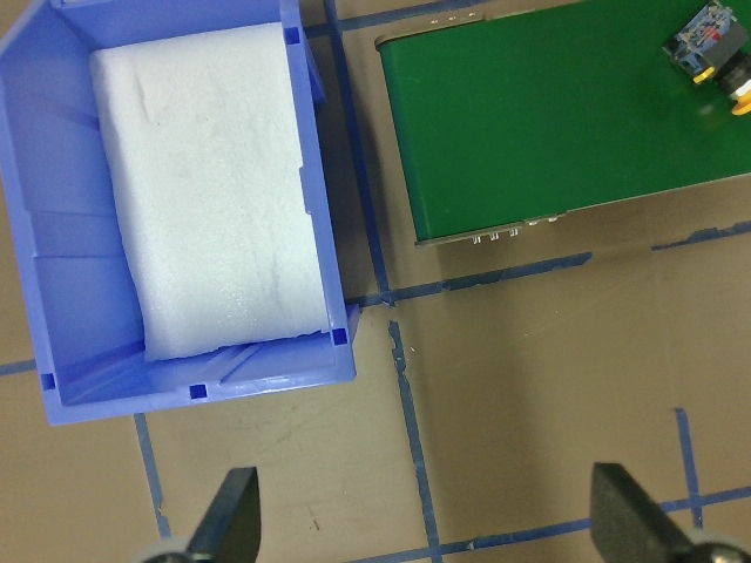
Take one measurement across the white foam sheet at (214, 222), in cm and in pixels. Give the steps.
Physical size ≈ 25.3 cm
Edges: (184, 36), (234, 343)
Apparent size = √((234 - 184)² + (343 - 36)²) = 311 px
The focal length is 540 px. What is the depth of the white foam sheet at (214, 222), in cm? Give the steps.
Depth = focal length × physical size / apparent size = 540 × 25.3 / 311 = 43.9 cm
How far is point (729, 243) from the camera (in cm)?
47.8
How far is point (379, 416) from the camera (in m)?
0.489
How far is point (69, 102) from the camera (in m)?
0.411
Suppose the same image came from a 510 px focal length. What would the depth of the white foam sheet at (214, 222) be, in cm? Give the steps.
Depth = focal length × physical size / apparent size = 510 × 25.3 / 311 = 41.5 cm
